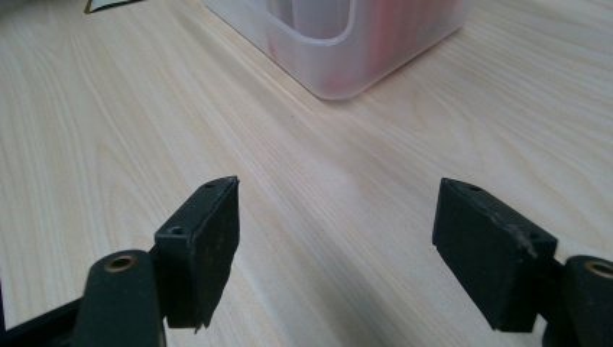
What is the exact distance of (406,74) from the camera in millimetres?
207

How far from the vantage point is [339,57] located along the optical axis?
0.523 feet

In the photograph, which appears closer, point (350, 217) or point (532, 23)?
point (350, 217)

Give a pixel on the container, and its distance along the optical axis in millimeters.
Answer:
(340,44), 151 millimeters

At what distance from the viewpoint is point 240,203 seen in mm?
170

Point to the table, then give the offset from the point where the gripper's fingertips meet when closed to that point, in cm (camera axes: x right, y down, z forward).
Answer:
(109, 145), offset (-14.1, -2.5, 9.7)

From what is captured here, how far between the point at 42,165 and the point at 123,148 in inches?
2.25

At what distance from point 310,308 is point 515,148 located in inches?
5.30

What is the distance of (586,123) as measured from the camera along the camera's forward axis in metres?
0.169

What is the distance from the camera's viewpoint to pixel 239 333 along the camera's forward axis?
5.30 inches

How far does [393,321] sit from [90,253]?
0.157m

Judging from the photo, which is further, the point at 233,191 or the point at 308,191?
the point at 308,191

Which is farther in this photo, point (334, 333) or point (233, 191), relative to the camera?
point (334, 333)

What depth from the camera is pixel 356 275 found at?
0.141 metres

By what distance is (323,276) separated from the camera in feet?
0.469

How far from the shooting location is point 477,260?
0.255ft

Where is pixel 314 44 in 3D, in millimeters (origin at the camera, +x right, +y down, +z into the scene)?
(4, -64, 156)

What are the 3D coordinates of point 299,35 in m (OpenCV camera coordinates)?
(-0.003, -0.071, 0.160)

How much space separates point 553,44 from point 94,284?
271mm
